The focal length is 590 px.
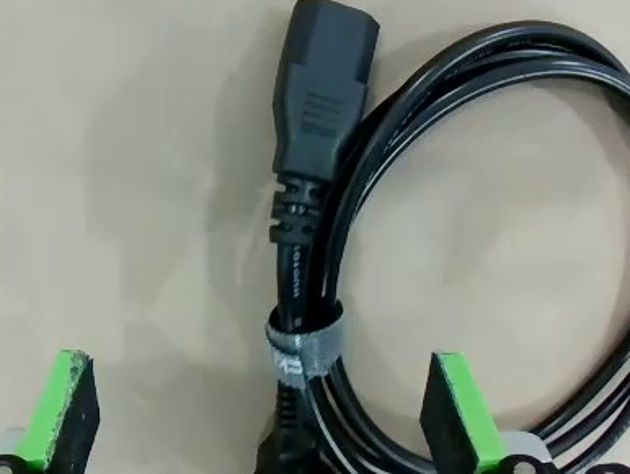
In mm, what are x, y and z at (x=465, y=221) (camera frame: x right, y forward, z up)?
(46, 175, 4)

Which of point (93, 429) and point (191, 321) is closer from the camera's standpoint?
point (93, 429)

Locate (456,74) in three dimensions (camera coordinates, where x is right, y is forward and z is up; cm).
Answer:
(3.8, 15.1, 4.3)

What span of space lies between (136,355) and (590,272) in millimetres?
151

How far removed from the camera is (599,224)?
0.601 ft

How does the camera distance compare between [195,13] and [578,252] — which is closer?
[195,13]

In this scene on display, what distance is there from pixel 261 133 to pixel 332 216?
0.101ft

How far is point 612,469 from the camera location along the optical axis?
0.095 metres

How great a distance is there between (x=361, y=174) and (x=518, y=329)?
0.083 m

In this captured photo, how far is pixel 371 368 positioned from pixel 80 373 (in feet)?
0.312

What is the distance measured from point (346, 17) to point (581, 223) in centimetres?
10.4

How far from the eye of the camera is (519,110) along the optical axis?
168 millimetres

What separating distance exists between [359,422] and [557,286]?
79mm

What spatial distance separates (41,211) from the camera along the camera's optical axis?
0.154 m

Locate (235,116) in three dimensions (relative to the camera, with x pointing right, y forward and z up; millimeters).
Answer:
(-21, 156, 32)

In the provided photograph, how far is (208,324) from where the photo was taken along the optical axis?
17.1cm

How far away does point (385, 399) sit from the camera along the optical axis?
0.615 feet

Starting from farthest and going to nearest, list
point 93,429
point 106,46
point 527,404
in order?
point 527,404 → point 106,46 → point 93,429

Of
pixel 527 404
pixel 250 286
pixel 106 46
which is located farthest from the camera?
pixel 527 404

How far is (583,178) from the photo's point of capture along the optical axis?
0.583 ft

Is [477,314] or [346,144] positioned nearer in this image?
[346,144]

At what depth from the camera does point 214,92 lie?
0.502 ft

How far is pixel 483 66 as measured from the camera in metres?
0.152
